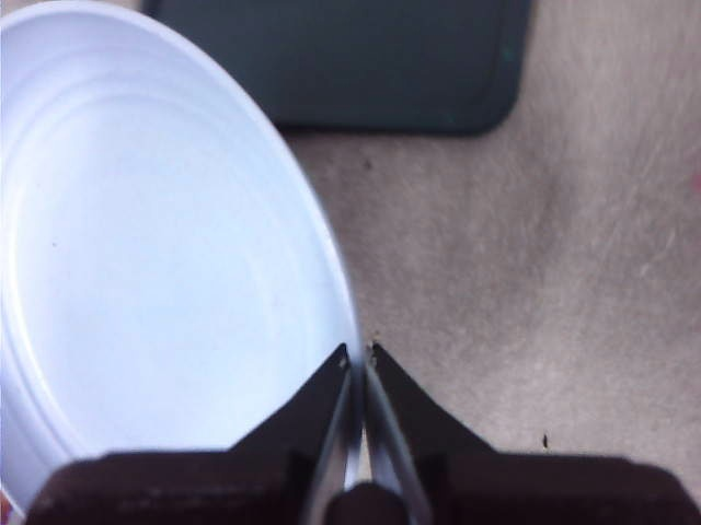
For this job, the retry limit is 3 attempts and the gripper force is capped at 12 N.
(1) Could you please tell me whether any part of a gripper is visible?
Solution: Yes, at the bottom.
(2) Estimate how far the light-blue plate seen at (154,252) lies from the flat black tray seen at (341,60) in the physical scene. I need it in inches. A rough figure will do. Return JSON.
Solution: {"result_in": 7}
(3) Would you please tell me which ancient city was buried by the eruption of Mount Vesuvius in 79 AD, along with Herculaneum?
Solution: Pompeii
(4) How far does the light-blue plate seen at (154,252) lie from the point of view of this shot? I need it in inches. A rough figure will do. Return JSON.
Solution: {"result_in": 7}
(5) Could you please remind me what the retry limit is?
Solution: 3 attempts
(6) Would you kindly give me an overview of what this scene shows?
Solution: A gripper with dark fingers is seen at the bottom of the view, right at the rim of a pale, round dish. Beyond it is a greyish-brown surface, with a flat dark item with rounded corners near the top.
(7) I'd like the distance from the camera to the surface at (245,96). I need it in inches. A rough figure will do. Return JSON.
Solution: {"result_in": 5}
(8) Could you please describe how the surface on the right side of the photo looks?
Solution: It is a greyish-brown surface with a mottled, slightly uneven look.
